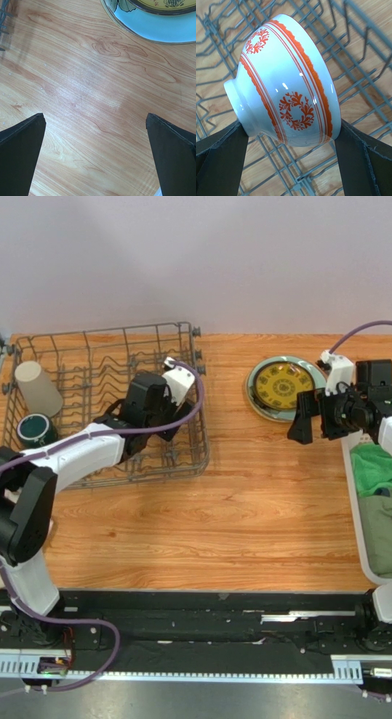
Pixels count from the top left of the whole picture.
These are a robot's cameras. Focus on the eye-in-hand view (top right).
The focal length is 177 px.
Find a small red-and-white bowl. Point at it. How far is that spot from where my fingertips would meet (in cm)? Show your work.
Where the fingertips would meet: pixel (292, 122), depth: about 14.9 cm
Small red-and-white bowl: pixel (288, 82), depth: about 10.3 cm
Forward = object depth - fingertip depth = 10.3 - 14.9 = -4.6 cm
Right of the fingertips: about -0.2 cm
Down from the fingertips: about -2.9 cm
Total distance = sqrt(forward^2 + right^2 + down^2) = sqrt((-4.6)^2 + (-0.2)^2 + (-2.9)^2) = 5.4 cm
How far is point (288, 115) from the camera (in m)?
0.108
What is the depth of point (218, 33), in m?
0.308
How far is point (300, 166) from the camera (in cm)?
24.5
